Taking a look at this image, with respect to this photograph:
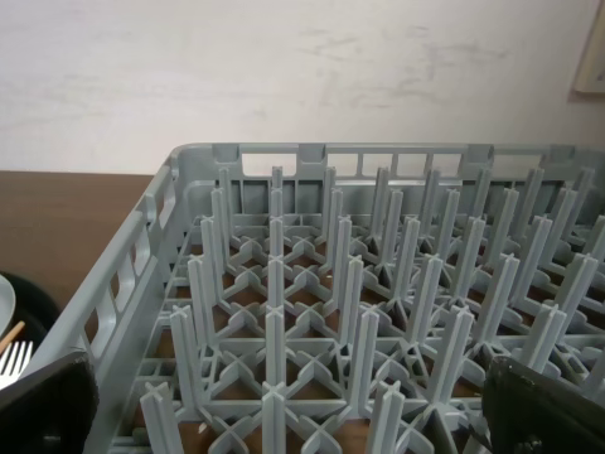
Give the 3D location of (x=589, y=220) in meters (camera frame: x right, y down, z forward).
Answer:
(0.336, -0.008, 0.487)

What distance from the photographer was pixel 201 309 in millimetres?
295

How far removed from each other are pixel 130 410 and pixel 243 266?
165mm

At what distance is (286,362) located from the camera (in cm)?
29.8

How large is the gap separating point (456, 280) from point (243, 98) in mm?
379

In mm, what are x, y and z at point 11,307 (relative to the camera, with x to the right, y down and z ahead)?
(-245, 67, 333)

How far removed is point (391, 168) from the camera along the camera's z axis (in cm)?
48.8

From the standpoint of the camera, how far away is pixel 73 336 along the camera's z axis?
0.665ft

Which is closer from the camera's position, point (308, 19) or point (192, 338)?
point (192, 338)

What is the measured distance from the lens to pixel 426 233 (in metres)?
0.455

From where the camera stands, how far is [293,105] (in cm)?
57.7

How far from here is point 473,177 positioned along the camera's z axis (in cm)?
46.3

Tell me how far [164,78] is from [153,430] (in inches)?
19.41

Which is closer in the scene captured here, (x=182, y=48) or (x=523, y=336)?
(x=523, y=336)

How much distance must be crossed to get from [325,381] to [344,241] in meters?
0.111

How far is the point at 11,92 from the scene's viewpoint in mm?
577

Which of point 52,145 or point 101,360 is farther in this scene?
point 52,145
